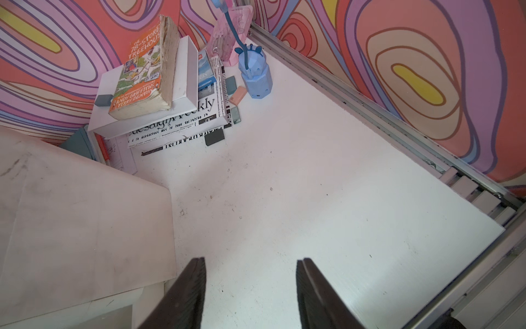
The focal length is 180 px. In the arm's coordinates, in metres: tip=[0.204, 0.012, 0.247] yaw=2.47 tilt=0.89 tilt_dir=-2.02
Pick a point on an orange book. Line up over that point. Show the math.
Orange book: pixel (145, 85)
Spot straight below the gripper: (292, 254)
Gap right in the image: about -0.250 m
Gap up in the image: about 0.278 m
Image right, in the arm's axes = (cos(yaw), sin(yaw)) = (cos(2.47), sin(2.47)) = (-0.783, 0.622)
Image up, in the arm's axes = (-sin(yaw), cos(yaw)) = (-0.622, -0.783)
Move = gap right * image right + gap up * image up = -0.250 * (-0.783, 0.622) + 0.278 * (-0.622, -0.783) = (0.023, -0.373) m
New position = tip + move = (0.204, 0.012) + (0.023, -0.373) = (0.227, -0.361) m
Length of the move = sqrt(0.023^2 + (-0.373)^2) = 0.374 m
Lined up before moving (within 0.02 m)? 0.374 >= 0.02, so no
